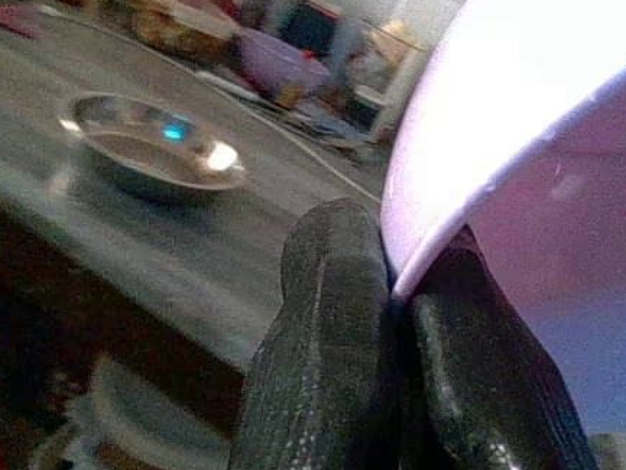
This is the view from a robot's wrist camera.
Operator: Find the distance between pixel x=391, y=217 and the camera. Reply in plain English.
Robot: 7.6 cm from the camera.
Operator: Identify whichever of pixel x=65, y=129 and pixel x=87, y=396 lies farther from the camera. Reply in plain English.
Robot: Pixel x=87, y=396.
Operator: Looking at this photo, is pixel x=331, y=41 or pixel x=87, y=466 farther from where the picture was taken? Reply in plain English.
Robot: My answer is pixel x=331, y=41.
Operator: How far back from the lens is pixel x=392, y=99? Reply in plain English.
Robot: Approximately 84.8 cm.
Operator: What distance is pixel x=327, y=94 from the camera at? Reply in plain English.
Robot: I'd estimate 86.4 cm.
Operator: What is the distance between pixel x=331, y=41 and pixel x=327, y=94, measured point to point? Reply in plain English.
Robot: They're about 10.8 cm apart.
Operator: Now find how far pixel x=87, y=396 is from pixel x=87, y=466. Reply in plain English.
Robot: 10.9 cm
